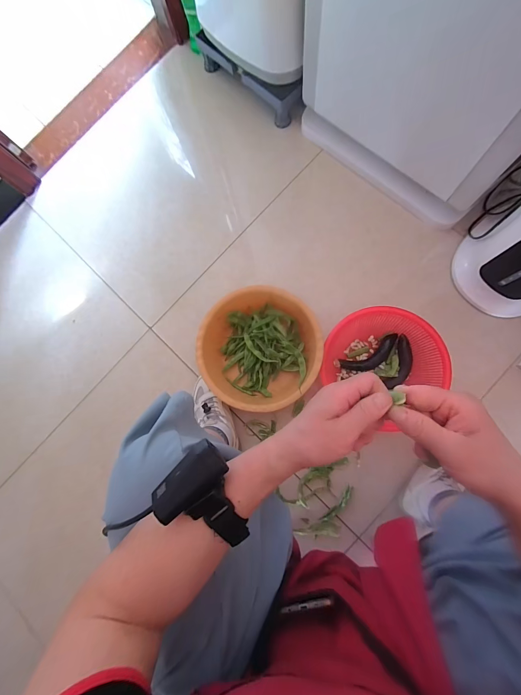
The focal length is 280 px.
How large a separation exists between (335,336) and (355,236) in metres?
0.322

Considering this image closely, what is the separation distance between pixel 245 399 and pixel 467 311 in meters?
0.623

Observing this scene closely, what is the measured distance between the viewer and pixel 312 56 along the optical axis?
25.58 inches

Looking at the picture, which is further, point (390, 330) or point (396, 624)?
point (390, 330)

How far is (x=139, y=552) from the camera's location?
25.0 centimetres

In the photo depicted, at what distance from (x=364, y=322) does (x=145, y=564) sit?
0.638 metres

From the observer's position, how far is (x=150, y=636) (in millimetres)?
238

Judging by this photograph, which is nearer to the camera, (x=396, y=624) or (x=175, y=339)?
(x=396, y=624)

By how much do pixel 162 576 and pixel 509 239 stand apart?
2.735 ft

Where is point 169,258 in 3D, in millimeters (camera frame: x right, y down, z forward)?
(-276, -272, 865)

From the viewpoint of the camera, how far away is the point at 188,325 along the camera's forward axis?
0.849 metres

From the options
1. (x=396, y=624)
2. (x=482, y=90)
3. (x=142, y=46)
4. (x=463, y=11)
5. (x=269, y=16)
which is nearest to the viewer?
(x=396, y=624)

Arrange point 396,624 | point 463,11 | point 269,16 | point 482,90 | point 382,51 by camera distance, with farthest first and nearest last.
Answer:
point 269,16 > point 382,51 > point 482,90 > point 463,11 > point 396,624

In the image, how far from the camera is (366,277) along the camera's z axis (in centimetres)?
80.6

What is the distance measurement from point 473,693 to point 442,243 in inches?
32.80

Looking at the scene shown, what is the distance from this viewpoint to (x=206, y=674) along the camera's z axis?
292 mm

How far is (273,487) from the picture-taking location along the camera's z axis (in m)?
0.273

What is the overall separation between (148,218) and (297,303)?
555 millimetres

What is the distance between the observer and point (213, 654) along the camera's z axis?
300mm

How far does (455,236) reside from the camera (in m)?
0.765

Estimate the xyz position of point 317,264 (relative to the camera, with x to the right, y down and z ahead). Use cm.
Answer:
(16.7, -24.2, 83.0)

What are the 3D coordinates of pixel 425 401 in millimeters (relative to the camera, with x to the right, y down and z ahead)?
(153, 51, 264)

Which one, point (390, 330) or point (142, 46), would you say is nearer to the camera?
point (390, 330)
